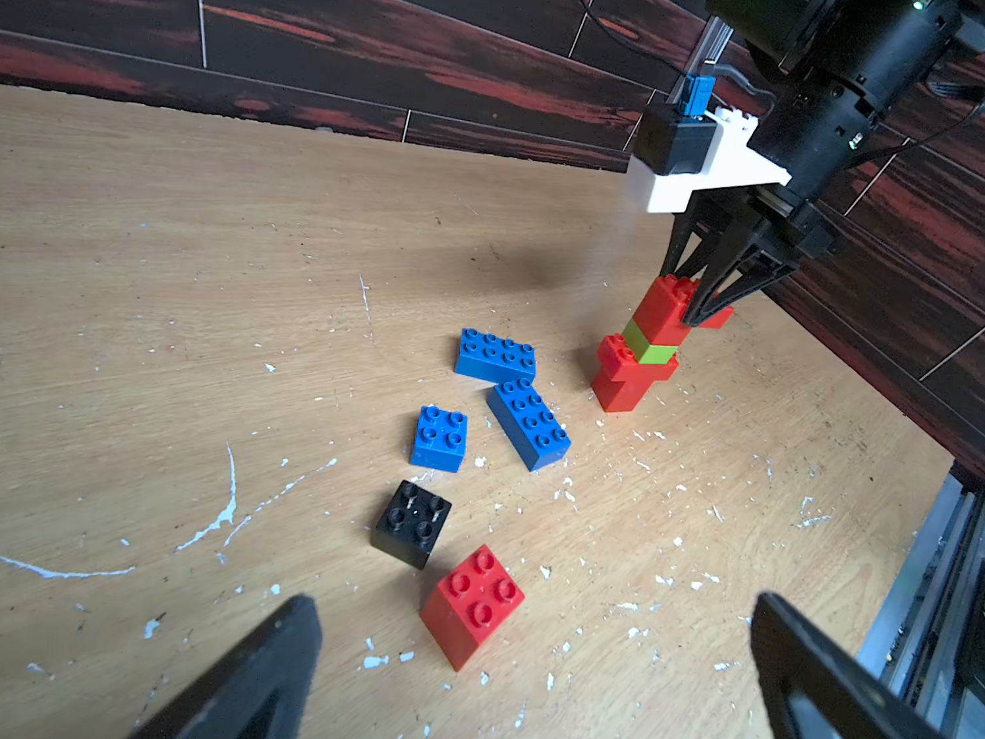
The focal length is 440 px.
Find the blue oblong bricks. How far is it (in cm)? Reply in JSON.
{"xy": [495, 357], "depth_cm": 35.2}
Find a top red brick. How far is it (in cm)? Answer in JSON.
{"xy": [663, 302], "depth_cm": 32.4}
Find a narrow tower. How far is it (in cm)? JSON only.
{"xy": [634, 368], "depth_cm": 35.4}
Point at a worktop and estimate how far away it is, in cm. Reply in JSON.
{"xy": [151, 306], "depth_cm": 28.7}
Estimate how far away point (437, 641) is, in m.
0.221
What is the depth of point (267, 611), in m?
0.204
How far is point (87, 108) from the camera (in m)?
0.395
